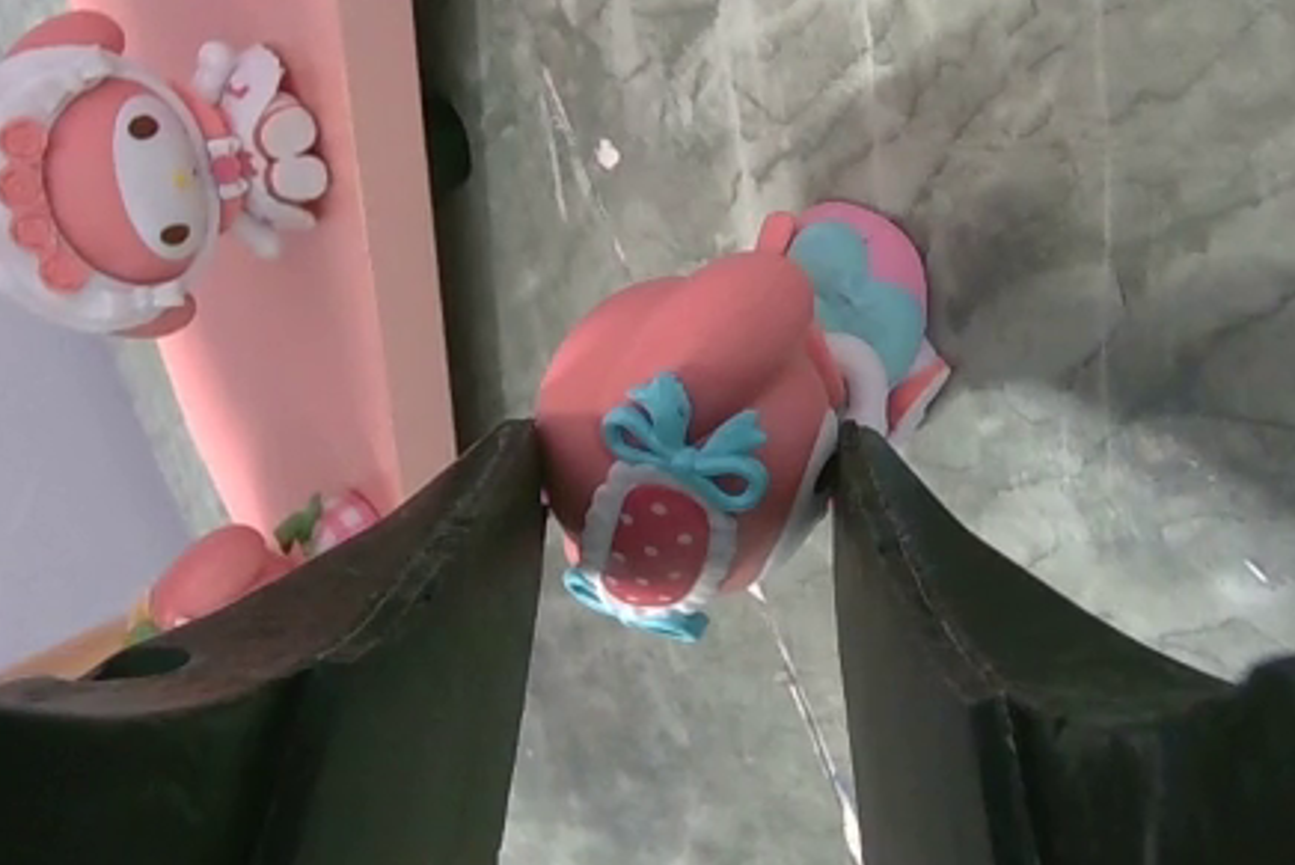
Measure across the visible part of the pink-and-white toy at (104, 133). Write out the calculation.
Physical span ≈ 4.8 cm
Opposite edges: (27, 33), (203, 262)
Span in the image = sqrt((203 - 27)^2 + (262 - 33)^2) = 289 px
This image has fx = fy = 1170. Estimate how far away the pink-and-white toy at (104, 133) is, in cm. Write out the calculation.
Depth = focal length * physical span / span in the image = 1170 * 4.8 / 289 = 19.4 cm
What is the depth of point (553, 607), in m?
0.111
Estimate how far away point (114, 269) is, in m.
0.205
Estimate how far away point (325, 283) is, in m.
0.257
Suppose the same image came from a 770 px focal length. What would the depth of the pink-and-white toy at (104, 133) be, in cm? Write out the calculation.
Depth = focal length * physical span / span in the image = 770 * 4.8 / 289 = 12.8 cm
